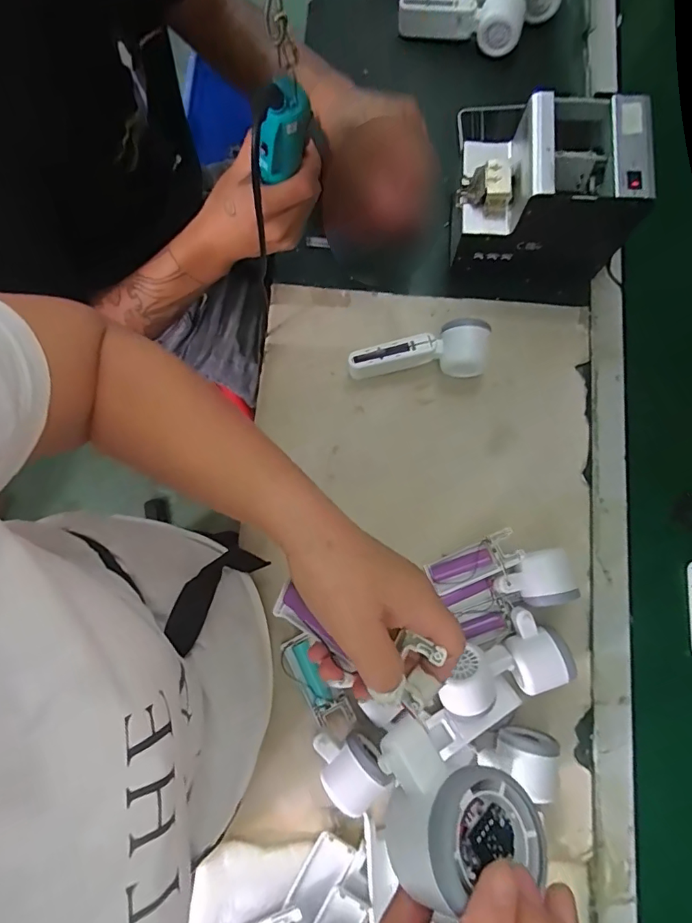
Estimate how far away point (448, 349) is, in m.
0.548
